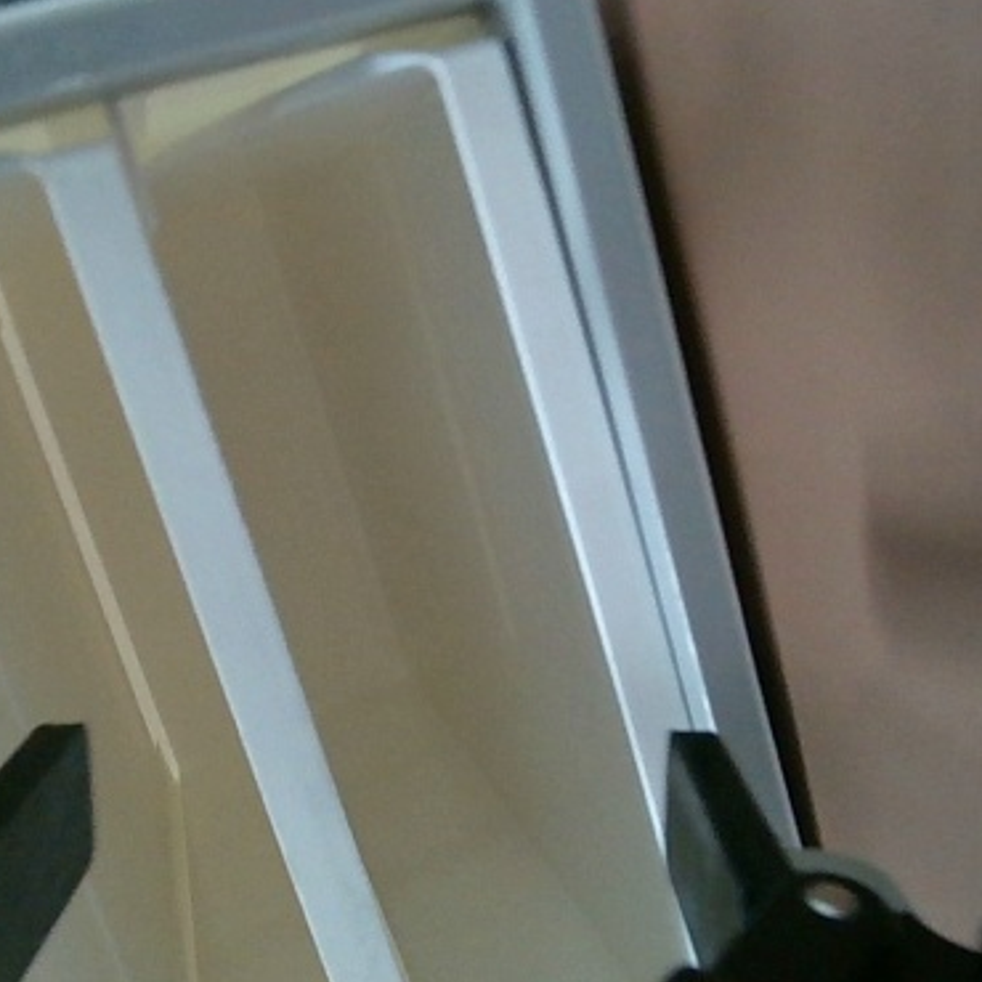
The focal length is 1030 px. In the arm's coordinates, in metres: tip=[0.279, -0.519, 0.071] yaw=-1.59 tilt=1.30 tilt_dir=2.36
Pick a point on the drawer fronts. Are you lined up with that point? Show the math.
Drawer fronts: pixel (224, 553)
Where the gripper would land if it went straight down: (788, 619)
Gap right in the picture ≈ -0.036 m
Gap up in the picture ≈ 0.023 m
Picture right, in the arm's axes = (cos(yaw), sin(yaw)) = (cos(-1.59), sin(-1.59)) = (-0.019, -1.000)
Picture up, in the arm's axes = (-sin(yaw), cos(yaw)) = (1.000, -0.019)
Move = gap right * picture right + gap up * picture up = -0.036 * (-0.019, -1.000) + 0.023 * (1.000, -0.019) = (0.024, 0.036) m
Target = tip + move = (0.279, -0.519) + (0.024, 0.036) = (0.303, -0.483) m
Length of the move = sqrt(0.024^2 + 0.036^2) = 0.043 m
Lined up (within 0.02 m)? 0.043 >= 0.02, so no
